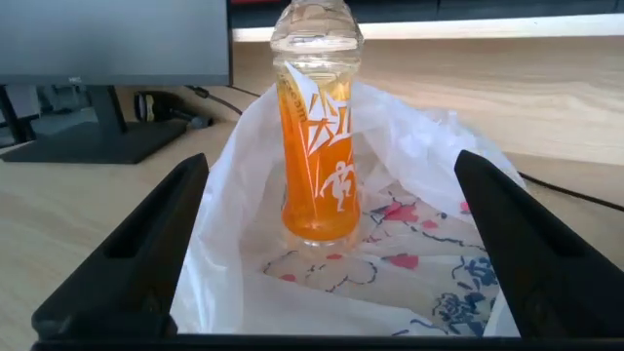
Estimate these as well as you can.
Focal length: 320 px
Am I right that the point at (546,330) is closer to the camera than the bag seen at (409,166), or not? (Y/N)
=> Y
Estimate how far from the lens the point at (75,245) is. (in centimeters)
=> The camera is 30.6 centimeters from the point at (75,245).
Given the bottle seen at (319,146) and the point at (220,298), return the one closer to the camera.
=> That would be the point at (220,298).
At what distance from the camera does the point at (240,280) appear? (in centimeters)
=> Approximately 18.7 centimeters.
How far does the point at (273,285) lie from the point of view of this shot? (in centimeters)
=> Roughly 23.7 centimeters.
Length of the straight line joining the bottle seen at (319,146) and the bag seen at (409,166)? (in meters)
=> Straight line: 0.152 meters.
